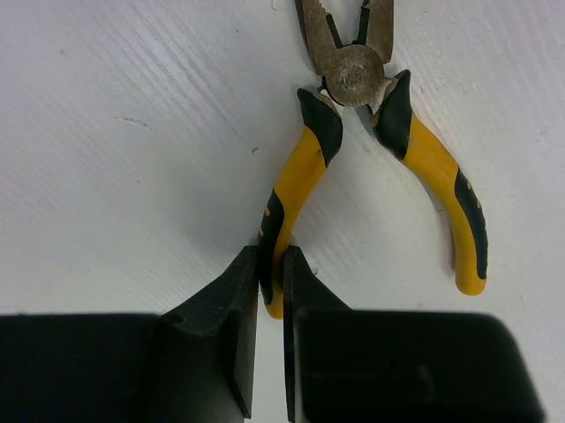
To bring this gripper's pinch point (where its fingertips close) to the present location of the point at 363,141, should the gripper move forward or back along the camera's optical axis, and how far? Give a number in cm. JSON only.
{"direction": "back", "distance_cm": 2.5}

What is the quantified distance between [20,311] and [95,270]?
0.047 meters

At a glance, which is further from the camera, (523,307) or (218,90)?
(523,307)

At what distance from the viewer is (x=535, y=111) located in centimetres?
12.1

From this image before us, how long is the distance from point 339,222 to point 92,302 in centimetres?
11.8

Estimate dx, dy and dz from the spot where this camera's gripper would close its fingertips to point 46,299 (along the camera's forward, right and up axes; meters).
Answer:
(0.006, -0.103, -0.021)

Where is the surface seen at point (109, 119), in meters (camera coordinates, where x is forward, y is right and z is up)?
(0.120, -0.062, 0.034)

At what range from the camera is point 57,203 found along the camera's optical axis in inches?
5.29

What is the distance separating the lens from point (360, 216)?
0.455ft

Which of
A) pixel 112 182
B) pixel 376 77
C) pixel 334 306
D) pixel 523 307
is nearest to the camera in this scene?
pixel 334 306

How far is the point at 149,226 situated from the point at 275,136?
0.063 m

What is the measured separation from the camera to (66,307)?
158 millimetres

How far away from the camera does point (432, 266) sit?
0.492ft

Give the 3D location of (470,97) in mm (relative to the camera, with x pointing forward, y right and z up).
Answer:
(119, 64, 41)

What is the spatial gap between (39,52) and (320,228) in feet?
0.377

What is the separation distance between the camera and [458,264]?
142 millimetres

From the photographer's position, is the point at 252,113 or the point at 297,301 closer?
the point at 297,301

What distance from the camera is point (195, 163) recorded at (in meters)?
0.128

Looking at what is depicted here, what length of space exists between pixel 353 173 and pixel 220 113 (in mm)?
53

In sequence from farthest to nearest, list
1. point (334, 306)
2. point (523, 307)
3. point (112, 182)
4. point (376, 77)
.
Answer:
point (523, 307), point (112, 182), point (376, 77), point (334, 306)

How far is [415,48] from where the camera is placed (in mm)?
111

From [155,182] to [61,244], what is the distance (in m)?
0.052

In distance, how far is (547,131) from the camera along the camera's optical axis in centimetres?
12.5

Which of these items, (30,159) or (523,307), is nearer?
(30,159)

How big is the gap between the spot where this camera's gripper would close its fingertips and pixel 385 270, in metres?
0.050

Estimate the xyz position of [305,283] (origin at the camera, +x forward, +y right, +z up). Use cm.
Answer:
(9.9, 0.6, -1.9)

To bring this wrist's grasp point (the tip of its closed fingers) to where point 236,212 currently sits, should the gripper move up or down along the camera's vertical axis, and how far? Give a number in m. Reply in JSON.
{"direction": "up", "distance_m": 0.018}
